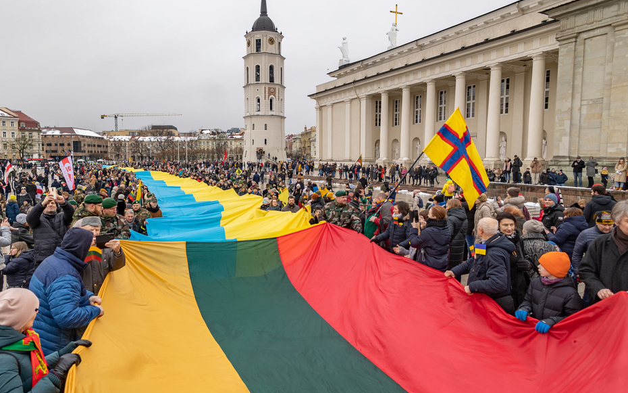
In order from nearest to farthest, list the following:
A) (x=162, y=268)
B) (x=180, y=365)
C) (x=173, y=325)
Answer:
(x=180, y=365) → (x=173, y=325) → (x=162, y=268)

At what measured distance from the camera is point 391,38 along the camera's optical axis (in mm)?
48345

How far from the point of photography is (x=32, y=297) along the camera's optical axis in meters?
2.35

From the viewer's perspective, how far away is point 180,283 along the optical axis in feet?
17.4

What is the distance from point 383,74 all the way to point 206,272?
38.8 meters

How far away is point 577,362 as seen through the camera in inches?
136

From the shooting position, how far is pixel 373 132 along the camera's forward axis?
45.5 m

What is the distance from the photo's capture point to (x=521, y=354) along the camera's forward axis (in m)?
3.89

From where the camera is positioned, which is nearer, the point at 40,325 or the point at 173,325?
the point at 40,325

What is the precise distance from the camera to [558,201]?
9.06 metres

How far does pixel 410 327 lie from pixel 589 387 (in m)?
1.78

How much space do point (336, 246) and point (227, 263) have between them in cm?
196

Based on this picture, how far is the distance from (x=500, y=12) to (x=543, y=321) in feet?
136

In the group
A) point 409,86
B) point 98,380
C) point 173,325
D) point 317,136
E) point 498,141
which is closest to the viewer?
point 98,380

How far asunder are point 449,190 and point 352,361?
669cm

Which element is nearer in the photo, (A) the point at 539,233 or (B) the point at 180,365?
(B) the point at 180,365

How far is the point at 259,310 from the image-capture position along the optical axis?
5223 millimetres

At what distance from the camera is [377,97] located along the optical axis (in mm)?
45112

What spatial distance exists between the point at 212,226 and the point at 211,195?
6.18m

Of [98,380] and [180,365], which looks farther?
[180,365]

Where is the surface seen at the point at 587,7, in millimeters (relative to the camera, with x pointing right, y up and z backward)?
(14565, 10155, -21755)

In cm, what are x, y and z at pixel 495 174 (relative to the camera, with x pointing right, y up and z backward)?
(1261, 157, -2792)

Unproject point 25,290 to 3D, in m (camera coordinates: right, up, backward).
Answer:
(-1.79, -0.58, -2.27)
